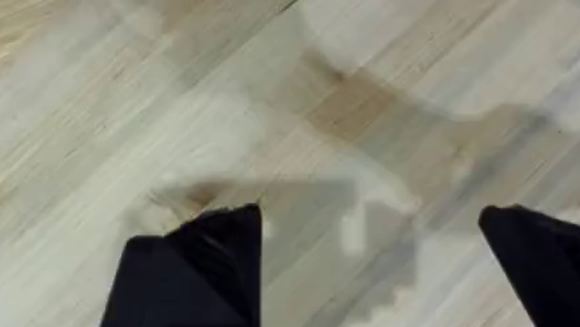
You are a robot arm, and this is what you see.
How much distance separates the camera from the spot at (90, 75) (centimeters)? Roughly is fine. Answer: Approx. 45 centimetres
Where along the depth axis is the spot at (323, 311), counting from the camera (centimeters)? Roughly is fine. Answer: Approx. 43 centimetres
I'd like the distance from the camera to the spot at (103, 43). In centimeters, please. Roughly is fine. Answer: Approx. 45 centimetres
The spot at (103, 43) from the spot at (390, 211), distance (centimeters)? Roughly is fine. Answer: Approx. 31 centimetres
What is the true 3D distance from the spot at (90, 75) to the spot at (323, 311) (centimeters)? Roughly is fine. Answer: Approx. 31 centimetres
